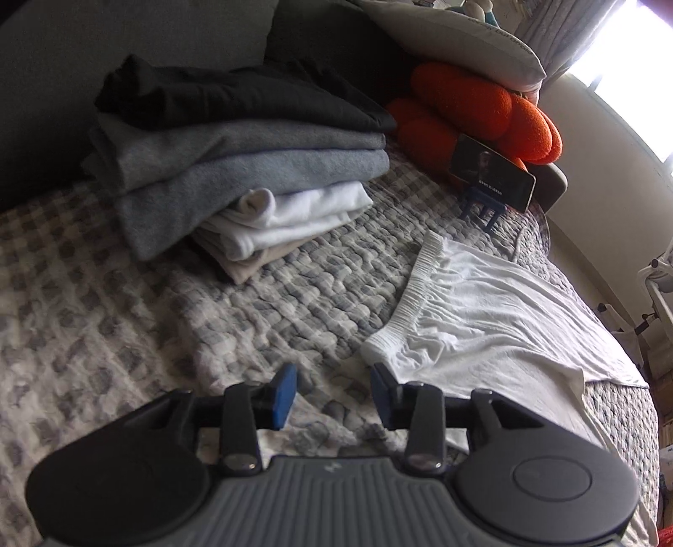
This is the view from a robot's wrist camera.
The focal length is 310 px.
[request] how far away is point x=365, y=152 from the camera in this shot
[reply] 29.4 cm.
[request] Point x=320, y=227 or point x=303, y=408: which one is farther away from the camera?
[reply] Point x=320, y=227.
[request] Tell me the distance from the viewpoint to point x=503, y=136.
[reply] 46.5 cm.
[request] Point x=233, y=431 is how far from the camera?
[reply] 7.1 cm.
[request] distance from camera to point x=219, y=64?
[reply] 31.4 cm.
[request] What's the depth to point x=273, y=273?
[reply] 28.5 cm.
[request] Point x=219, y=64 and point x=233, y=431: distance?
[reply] 43.7 cm.
